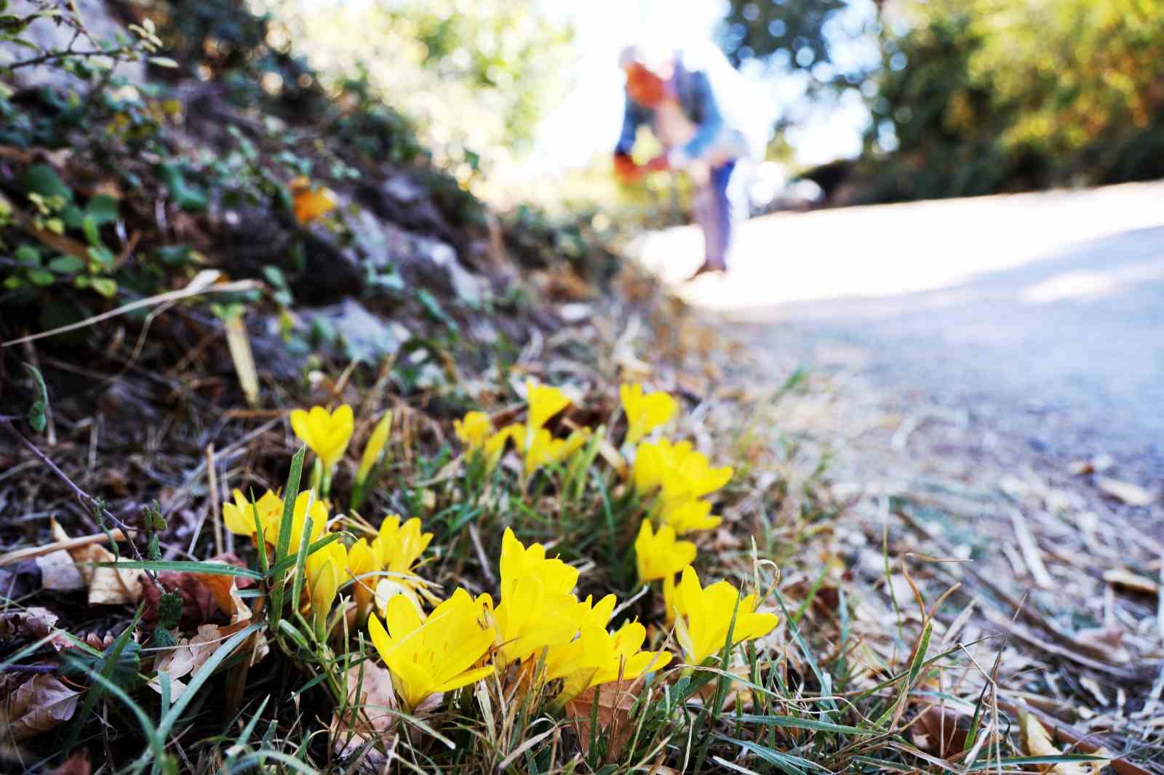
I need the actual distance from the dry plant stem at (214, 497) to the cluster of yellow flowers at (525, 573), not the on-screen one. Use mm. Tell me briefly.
Approximately 229 millimetres.
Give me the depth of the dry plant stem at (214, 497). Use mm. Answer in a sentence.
I'd say 450 millimetres.
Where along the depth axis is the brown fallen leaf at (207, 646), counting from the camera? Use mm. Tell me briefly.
326 millimetres, roughly.
